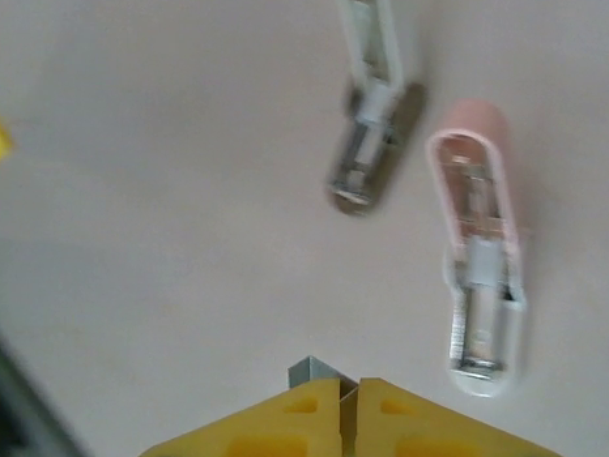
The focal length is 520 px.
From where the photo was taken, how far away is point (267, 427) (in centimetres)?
7.2

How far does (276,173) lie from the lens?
0.27 metres

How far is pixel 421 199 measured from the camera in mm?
226

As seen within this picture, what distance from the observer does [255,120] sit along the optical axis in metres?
0.28

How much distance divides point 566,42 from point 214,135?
0.620 ft

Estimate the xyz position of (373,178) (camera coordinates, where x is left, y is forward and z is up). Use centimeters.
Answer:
(-3.1, 22.9, 2.3)

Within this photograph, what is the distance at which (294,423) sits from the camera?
0.07 metres

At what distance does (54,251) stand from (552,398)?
1.072 ft

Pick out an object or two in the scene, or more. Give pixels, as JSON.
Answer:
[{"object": "thin grey staple strip", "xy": [315, 372]}]

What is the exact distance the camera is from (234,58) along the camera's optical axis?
11.84 inches

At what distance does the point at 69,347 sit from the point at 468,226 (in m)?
0.28

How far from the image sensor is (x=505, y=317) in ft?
0.66

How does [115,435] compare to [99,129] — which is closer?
[115,435]

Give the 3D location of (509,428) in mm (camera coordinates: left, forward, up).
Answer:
(-79, 193, -78)

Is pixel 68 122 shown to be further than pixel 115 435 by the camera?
Yes

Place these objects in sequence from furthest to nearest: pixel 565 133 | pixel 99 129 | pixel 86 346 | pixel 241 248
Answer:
pixel 99 129 > pixel 86 346 > pixel 241 248 > pixel 565 133

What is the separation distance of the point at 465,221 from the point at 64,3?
0.38 m

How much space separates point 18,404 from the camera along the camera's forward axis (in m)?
0.37
